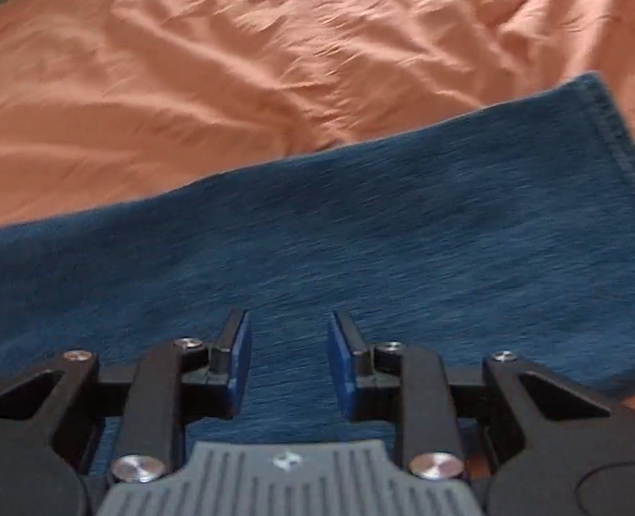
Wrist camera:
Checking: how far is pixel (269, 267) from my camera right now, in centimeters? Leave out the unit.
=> 28.1
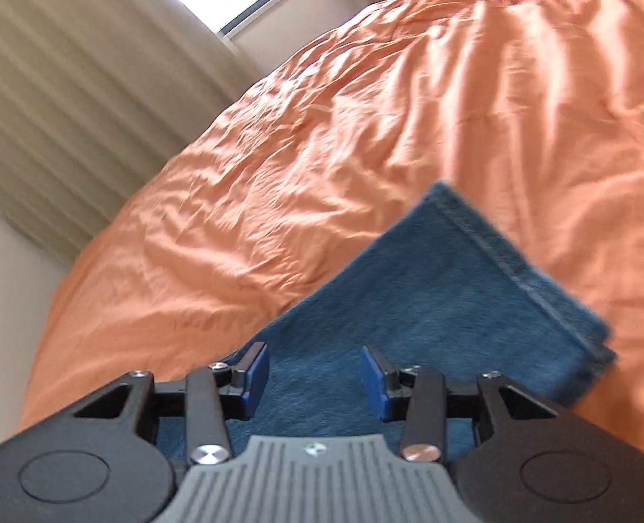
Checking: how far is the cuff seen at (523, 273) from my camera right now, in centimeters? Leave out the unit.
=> 20.1
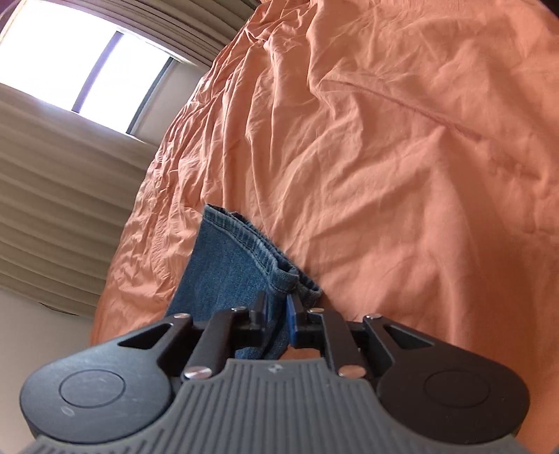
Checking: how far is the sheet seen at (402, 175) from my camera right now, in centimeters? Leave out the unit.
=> 15.4
